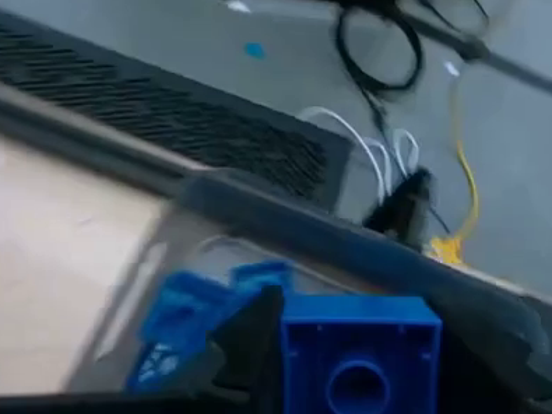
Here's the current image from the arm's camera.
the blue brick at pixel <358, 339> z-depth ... 83 millimeters
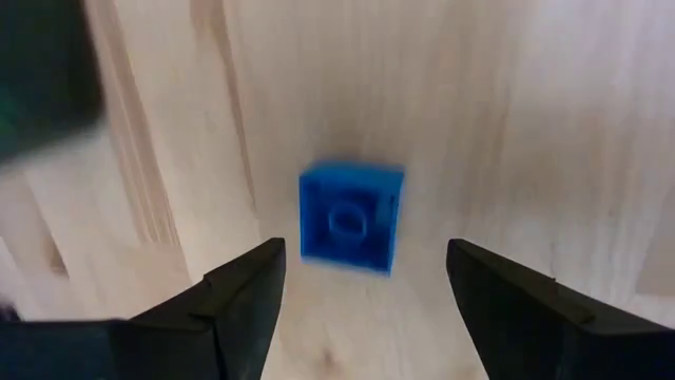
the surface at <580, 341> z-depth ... 58 millimeters
